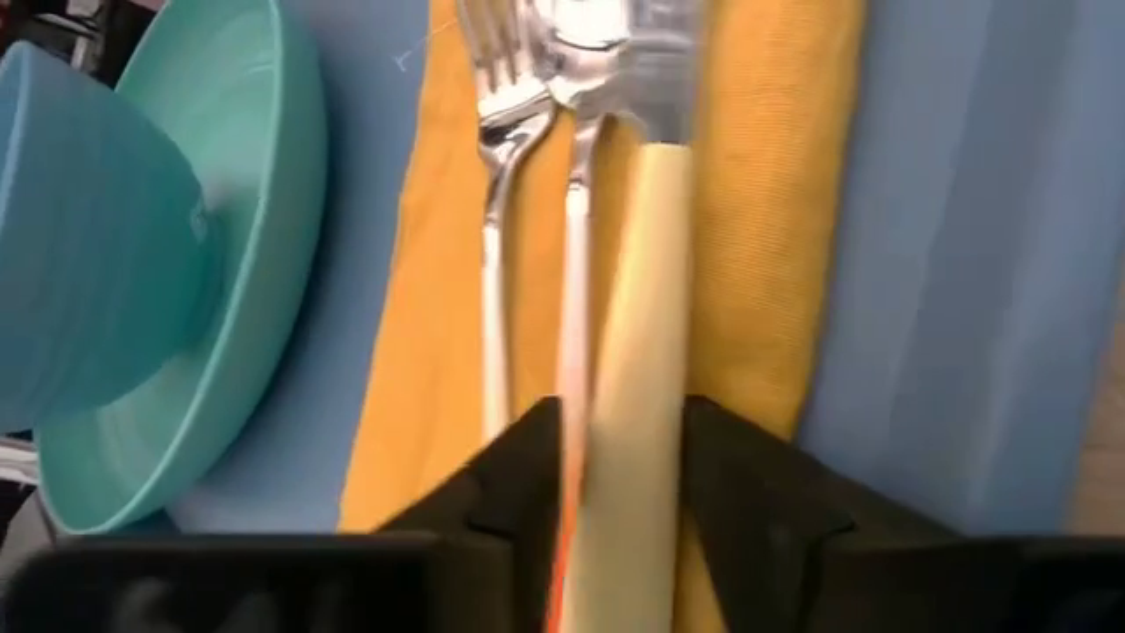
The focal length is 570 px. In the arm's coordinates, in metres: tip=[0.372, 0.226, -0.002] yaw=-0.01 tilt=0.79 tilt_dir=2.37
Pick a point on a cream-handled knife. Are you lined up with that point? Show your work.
Cream-handled knife: pixel (635, 387)
Spot straight below the gripper: (619, 416)
Error right in the image ≈ 0.011 m
Error up in the image ≈ 0.004 m
Image right, in the arm's axes = (cos(yaw), sin(yaw)) = (cos(-0.01), sin(-0.01)) = (1.000, -0.010)
Image up, in the arm's axes = (-sin(yaw), cos(yaw)) = (0.010, 1.000)
Move = error right × image right + error up × image up = 0.011 × (1.000, -0.010) + 0.004 × (0.010, 1.000) = (0.011, 0.004) m
Goal = tip + move = (0.372, 0.226) + (0.011, 0.004) = (0.383, 0.230) m
Length of the move = √(0.011² + 0.004²) = 0.012 m
Lined up (within 0.02 m)? 0.012 < 0.02, so yes
